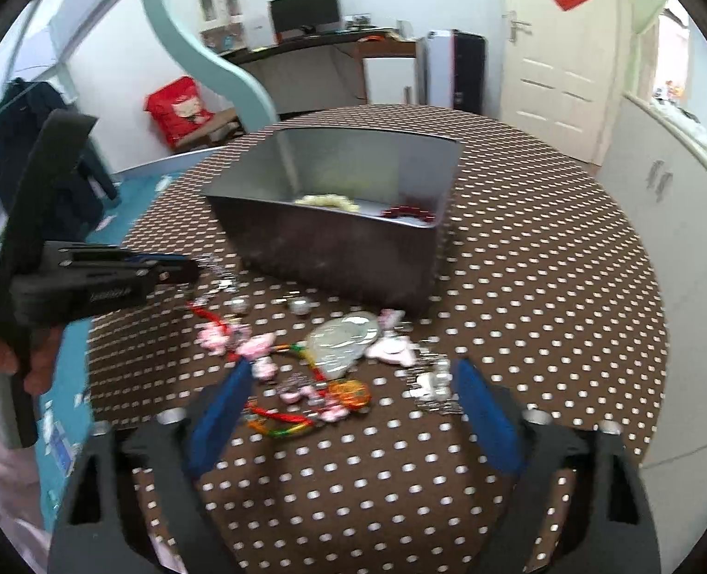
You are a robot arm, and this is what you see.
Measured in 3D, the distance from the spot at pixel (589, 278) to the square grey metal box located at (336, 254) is 0.180 m.
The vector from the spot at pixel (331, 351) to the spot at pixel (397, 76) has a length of 1.532 m.
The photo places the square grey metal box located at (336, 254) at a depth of 0.142 m.
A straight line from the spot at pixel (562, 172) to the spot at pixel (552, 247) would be 0.141 m long.
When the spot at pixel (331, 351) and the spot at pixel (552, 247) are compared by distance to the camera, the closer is the spot at pixel (331, 351).
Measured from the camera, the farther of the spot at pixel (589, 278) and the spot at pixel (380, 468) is the spot at pixel (589, 278).
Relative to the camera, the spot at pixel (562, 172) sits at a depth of 0.235 m.
